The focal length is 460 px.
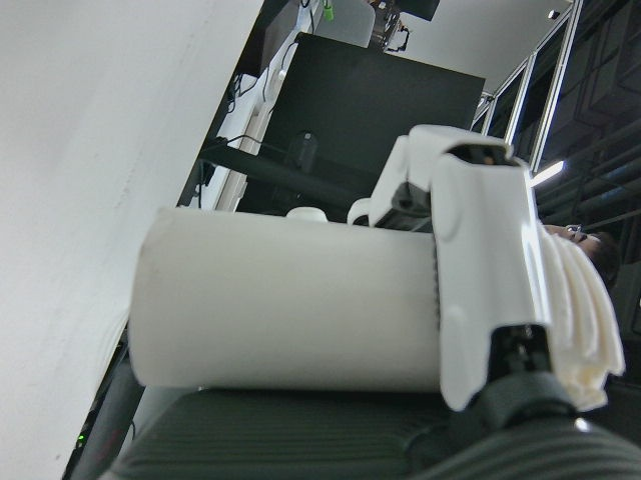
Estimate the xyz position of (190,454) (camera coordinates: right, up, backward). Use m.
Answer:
(-0.026, -0.041, -0.091)

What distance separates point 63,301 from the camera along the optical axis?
1.189ft

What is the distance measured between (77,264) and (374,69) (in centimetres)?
57.1

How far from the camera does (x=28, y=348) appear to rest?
33.6 centimetres

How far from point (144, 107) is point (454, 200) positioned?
350 millimetres

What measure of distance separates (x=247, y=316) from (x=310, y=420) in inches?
1.12

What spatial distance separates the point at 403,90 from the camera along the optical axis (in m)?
0.750

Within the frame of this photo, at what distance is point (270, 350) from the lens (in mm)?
114

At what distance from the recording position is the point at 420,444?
0.314 feet

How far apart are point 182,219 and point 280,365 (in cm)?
4.7

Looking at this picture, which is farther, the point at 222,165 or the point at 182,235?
the point at 222,165

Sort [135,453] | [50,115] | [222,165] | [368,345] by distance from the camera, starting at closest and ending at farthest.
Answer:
1. [135,453]
2. [368,345]
3. [50,115]
4. [222,165]

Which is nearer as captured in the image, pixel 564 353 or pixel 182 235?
pixel 564 353

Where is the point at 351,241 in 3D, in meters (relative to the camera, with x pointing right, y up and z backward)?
(0.008, 0.001, -0.127)

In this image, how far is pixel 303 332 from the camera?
11.4 cm

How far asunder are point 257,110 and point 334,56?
1.226 ft

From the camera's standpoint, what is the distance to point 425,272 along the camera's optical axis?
0.399 ft

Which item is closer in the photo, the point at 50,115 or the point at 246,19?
the point at 50,115

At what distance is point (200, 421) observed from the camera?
0.102 m

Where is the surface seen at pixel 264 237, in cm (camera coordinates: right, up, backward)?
(-1.5, 0.2, -12.5)

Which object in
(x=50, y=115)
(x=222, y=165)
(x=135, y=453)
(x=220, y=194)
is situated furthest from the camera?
(x=220, y=194)

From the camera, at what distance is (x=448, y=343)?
3.80 inches

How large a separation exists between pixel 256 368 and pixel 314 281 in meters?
0.026
